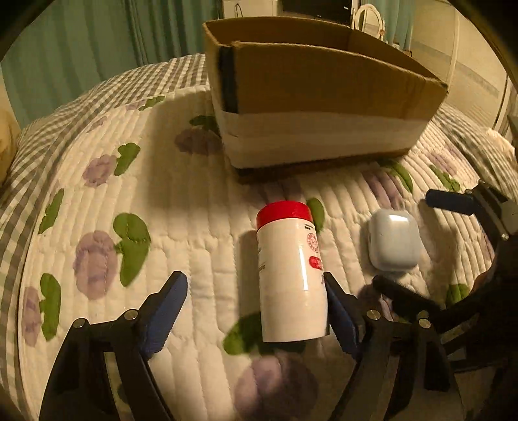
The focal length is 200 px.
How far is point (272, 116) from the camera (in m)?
0.102
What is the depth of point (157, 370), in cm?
7.8
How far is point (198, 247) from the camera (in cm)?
12.3
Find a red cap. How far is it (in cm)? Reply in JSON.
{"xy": [283, 209], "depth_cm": 10.8}
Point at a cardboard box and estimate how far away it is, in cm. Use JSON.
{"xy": [301, 89], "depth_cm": 8.7}
